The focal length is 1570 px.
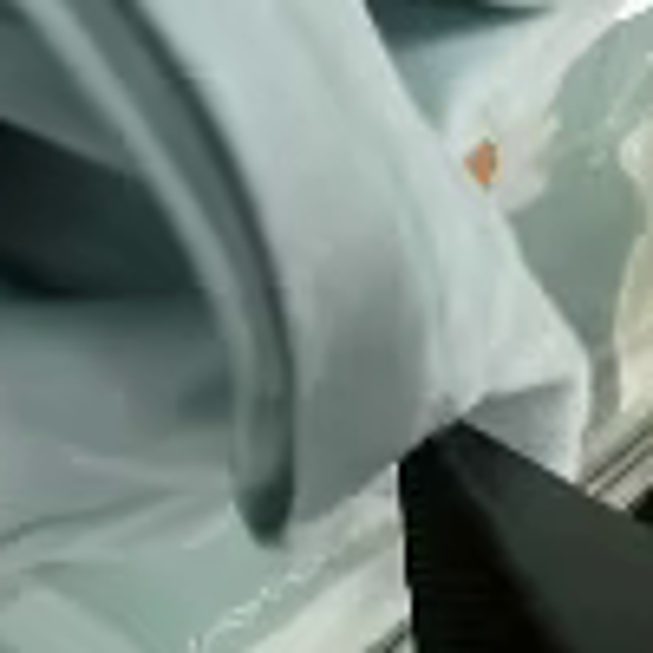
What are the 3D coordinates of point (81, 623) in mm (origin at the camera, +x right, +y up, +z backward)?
(-61, -74, -391)

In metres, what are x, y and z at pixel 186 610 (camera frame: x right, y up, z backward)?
(-0.038, -0.077, -0.432)

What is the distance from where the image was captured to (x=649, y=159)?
59.5cm

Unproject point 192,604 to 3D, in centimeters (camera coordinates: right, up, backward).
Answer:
(-3.7, -7.6, -43.3)

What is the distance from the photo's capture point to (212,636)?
1.482 ft

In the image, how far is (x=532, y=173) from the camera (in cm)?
51.5

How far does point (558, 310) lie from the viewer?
57.9cm

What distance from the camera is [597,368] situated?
2.091 feet

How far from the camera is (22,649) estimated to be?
37.4cm

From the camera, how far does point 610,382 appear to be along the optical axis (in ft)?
2.159

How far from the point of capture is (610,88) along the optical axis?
0.538 m

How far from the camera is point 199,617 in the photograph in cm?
44.1
